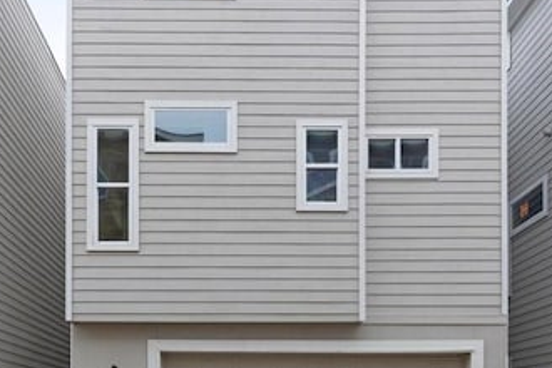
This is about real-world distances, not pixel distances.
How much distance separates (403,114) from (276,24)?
1872mm

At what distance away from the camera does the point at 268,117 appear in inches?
381

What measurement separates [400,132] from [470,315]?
7.58 ft

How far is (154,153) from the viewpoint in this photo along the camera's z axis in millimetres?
9487

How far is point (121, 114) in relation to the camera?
9.51 metres

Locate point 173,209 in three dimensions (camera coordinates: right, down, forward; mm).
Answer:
(-1182, 298, 9444)

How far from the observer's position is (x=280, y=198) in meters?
9.58

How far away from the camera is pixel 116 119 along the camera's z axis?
9.49 metres

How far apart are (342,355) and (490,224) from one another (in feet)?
7.67

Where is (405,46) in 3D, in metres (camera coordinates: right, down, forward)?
(1.55, -1.65, 10.21)

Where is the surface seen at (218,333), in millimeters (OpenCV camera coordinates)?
(-675, 1751, 9592)

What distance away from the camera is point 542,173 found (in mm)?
12813

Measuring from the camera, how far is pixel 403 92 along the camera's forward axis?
10164mm

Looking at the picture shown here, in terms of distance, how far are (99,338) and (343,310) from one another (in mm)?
2843

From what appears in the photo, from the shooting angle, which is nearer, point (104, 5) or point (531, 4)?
point (104, 5)

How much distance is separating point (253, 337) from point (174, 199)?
6.06 ft

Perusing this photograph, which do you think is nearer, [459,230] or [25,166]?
[459,230]

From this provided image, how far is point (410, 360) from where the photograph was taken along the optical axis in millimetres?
9927

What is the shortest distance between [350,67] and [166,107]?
7.17ft

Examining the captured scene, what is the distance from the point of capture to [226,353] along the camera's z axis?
9663 mm
